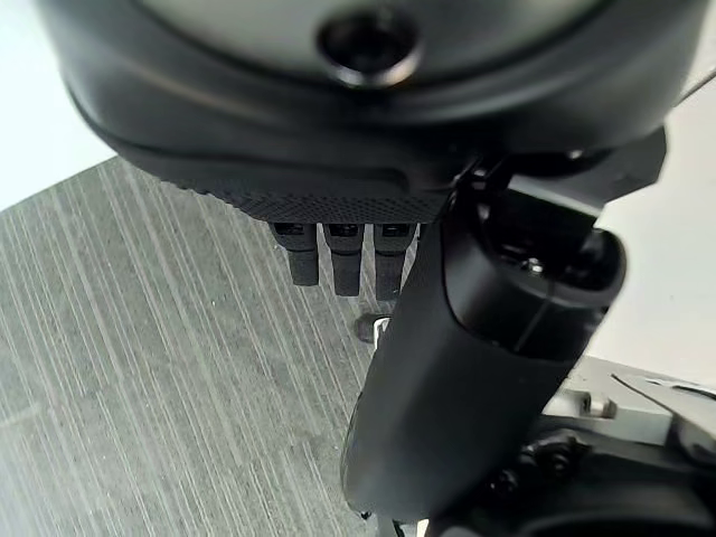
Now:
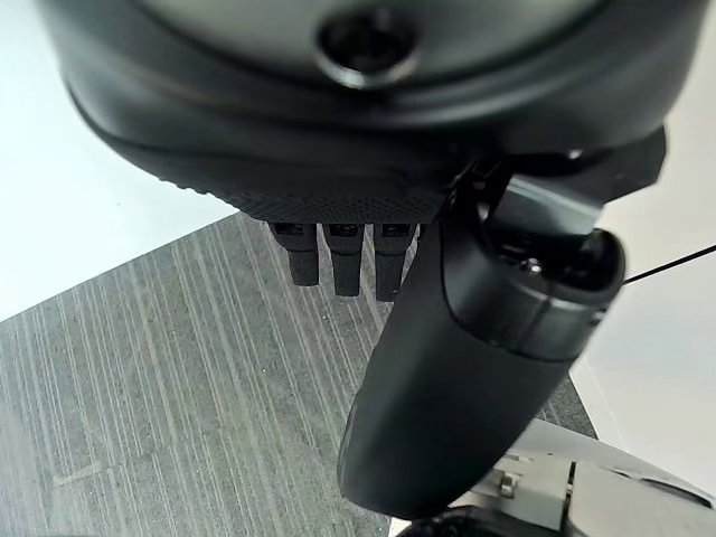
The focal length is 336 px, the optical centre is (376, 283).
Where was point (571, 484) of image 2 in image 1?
moved
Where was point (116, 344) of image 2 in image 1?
[44, 278]
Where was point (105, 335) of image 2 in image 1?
[30, 269]
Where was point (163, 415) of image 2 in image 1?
[105, 352]
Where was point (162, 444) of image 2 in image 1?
[107, 382]
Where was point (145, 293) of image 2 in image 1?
[73, 222]
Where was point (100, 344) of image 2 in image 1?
[25, 279]
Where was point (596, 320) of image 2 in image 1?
on the gripper
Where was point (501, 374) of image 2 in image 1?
on the gripper
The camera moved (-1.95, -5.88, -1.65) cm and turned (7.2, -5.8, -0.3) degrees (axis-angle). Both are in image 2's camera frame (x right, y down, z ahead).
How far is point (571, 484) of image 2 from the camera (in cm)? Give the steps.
Same point in image 1: it moved, so can't triangulate
Depth: about 8.8 cm
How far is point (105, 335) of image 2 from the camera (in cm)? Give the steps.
Same point in image 1: (30, 269)
Lens distortion: small
Without the rotation = (30, 269) rotated by (-7.2, 5.8, 0.3) degrees = (93, 309)
Parallax in y = 309 - 335 = -26 px
Pixels from centre = 309 - 283 = 26 px
Depth = (focal length * move down - pixels from centre * move ahead) / parallax = (336 * (-5.88) - 26 * (-1.65)) / (-26) = (-1975.68 - (-42.9)) / (-26) = -1932.78 / (-26) = 74.3 cm
